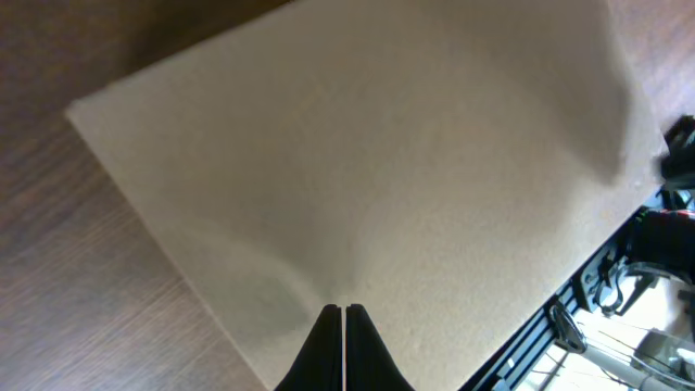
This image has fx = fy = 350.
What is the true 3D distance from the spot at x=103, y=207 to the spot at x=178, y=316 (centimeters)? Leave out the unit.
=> 7.4
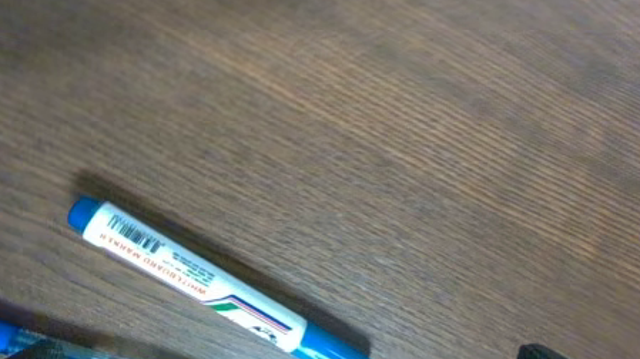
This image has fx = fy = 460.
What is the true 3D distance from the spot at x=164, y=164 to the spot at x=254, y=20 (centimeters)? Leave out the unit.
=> 7.0
